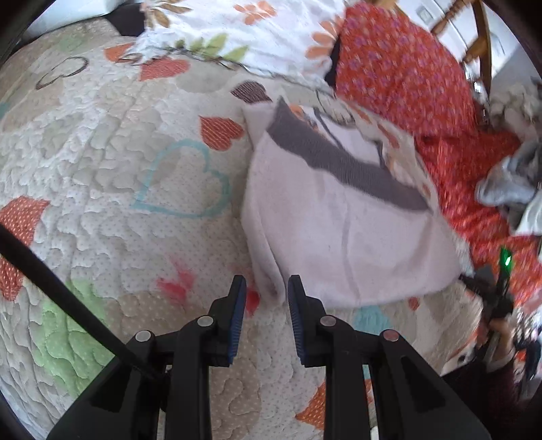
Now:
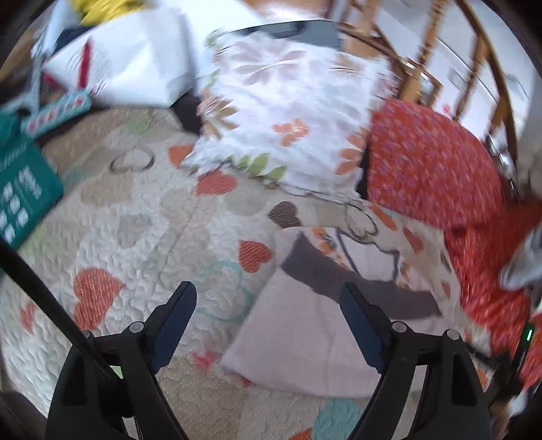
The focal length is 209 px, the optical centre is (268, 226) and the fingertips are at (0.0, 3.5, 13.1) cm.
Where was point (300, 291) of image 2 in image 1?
[295, 165]
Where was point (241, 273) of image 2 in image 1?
[207, 153]
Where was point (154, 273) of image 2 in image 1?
[87, 175]
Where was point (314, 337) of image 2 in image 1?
[325, 225]
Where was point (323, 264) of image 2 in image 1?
[313, 137]
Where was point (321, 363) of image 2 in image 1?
[342, 260]
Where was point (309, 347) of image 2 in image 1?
[323, 239]
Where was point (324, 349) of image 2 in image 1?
[340, 242]
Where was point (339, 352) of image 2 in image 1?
[359, 245]
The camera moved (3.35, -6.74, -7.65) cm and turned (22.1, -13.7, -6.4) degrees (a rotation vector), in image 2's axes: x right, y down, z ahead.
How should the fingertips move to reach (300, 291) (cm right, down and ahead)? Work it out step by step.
Same point in image 1: (295, 165)
Lens distortion: small
Without the rotation = (295, 165) rotated by (-22.1, 13.7, 6.4) degrees = (350, 253)
Parallax in x = 350 - 300 = 50 px
Pixels from centre = 350 - 268 = 82 px
Depth = (focal length * move right - pixels from centre * move ahead) / parallax = (209 * 3.35 - 82 * (-7.65)) / 50 = (700.15 - (-627.3)) / 50 = 1327.45 / 50 = 26.5 cm
Right of the camera ~ 4.3 cm
Down from the camera ~ 8.6 cm
From the fingertips = (right, down, depth) - fingertips = (4.3, 8.6, 26.5) - (0.0, 3.5, 13.1) = (4.3, 5.1, 13.4) cm
If I closed now, would that point be between the fingertips? no
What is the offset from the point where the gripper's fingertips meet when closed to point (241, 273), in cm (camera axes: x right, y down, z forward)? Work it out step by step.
Same point in image 1: (207, 153)
Lens distortion: too large to triangulate
Depth ~ 30.4 cm
Right of the camera ~ -4.0 cm
Down from the camera ~ 7.0 cm
From the fingertips = (right, down, depth) - fingertips = (-4.0, 7.0, 30.4) - (0.0, 3.5, 13.1) = (-4.0, 3.5, 17.3) cm
If I closed now, would that point be between the fingertips? no
